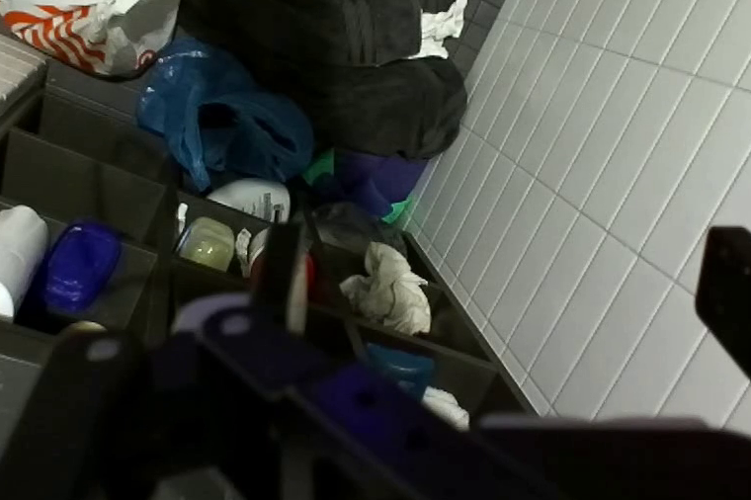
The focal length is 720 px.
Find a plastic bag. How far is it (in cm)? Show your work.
Position in the image: (234, 128)
Opposite edges: (150, 73), (288, 177)
Apparent size = √((288 - 150)² + (177 - 73)²) = 173 px
Physical size ≈ 32.7 cm
Depth = focal length × physical size / apparent size = 720 × 32.7 / 173 = 136.1 cm
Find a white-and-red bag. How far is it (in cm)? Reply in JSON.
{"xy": [85, 0], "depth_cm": 121.8}
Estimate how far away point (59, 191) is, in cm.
108.2
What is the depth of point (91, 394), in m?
0.095
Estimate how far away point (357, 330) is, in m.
0.967
